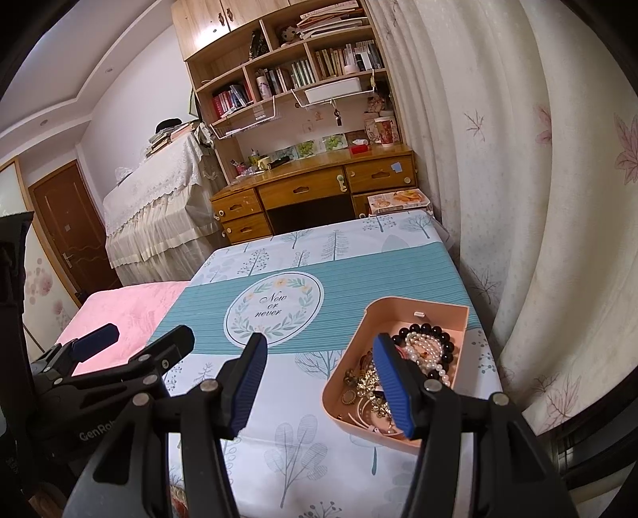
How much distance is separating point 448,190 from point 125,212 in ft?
7.619

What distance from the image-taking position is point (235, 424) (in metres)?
0.066

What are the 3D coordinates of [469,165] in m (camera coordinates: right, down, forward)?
(0.288, -0.212, 0.373)

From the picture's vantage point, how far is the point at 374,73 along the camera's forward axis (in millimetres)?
961

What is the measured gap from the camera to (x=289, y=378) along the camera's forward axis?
31.2 centimetres

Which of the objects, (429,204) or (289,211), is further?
(289,211)

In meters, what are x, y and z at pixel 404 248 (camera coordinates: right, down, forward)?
(0.173, -0.054, 0.481)

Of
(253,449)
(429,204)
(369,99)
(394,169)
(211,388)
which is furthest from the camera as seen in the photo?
(369,99)

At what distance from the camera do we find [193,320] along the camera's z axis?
1.597 ft

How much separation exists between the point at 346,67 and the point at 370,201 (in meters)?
0.818

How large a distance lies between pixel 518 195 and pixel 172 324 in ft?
2.290

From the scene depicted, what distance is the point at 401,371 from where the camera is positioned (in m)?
0.087

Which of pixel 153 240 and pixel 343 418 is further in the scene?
pixel 153 240

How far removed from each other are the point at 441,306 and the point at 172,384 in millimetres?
450

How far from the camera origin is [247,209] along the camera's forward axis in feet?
4.407

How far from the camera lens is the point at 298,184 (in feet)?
3.963

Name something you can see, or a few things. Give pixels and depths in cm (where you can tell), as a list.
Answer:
- pink tray (419,305): 29.8 cm
- black bead bracelet (428,329)

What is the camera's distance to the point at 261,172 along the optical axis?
1489mm
